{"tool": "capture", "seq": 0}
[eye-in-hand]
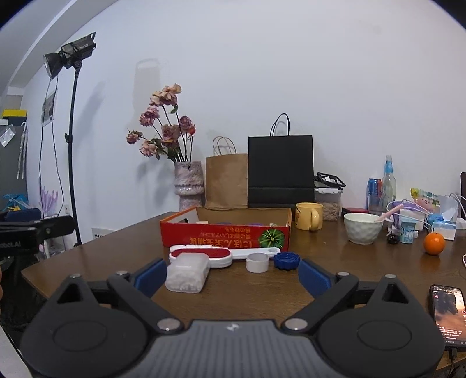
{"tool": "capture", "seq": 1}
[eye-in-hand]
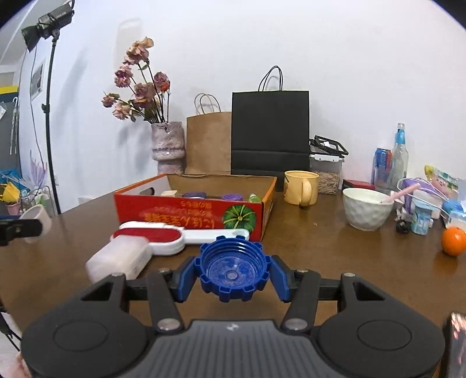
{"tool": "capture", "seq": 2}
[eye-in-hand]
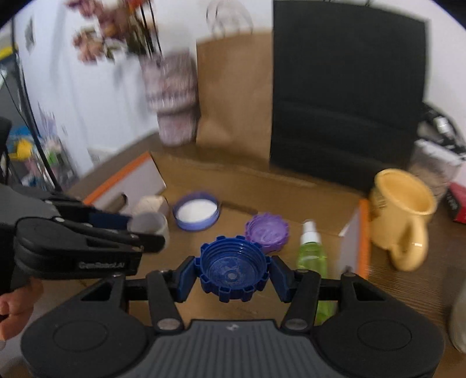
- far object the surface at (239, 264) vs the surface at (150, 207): the surface at (150, 207)
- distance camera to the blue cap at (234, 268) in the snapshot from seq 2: 136 mm
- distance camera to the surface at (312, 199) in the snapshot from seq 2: 250 mm
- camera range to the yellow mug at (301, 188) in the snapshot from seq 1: 522 mm
